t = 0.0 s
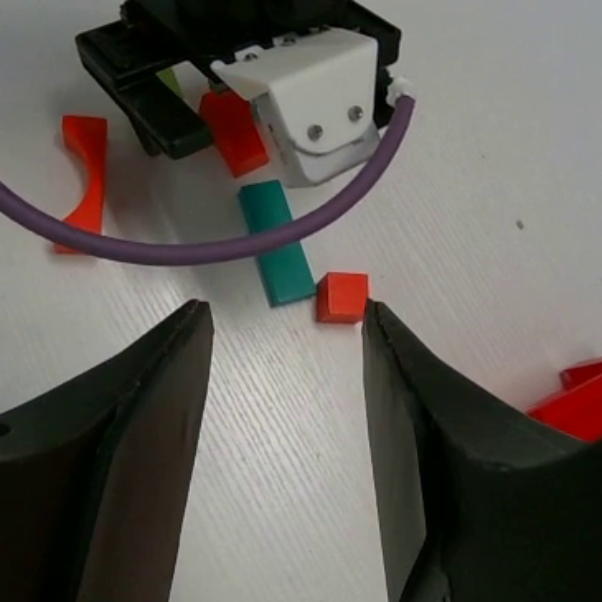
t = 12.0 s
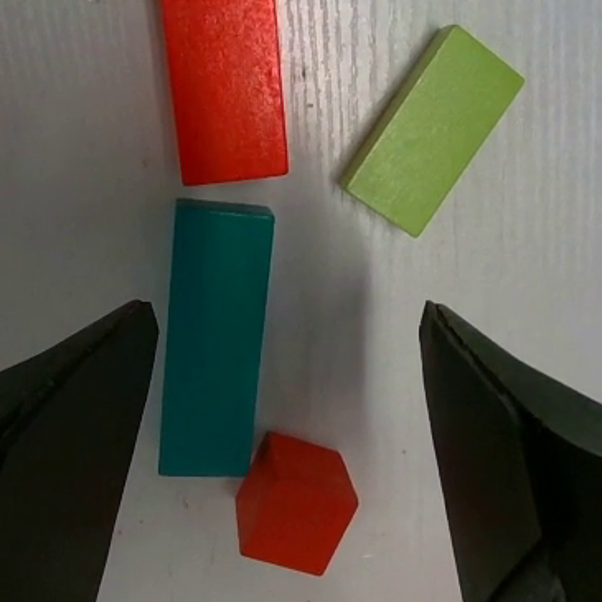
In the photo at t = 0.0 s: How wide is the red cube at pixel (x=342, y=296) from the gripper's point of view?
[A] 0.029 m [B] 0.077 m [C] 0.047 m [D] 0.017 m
A
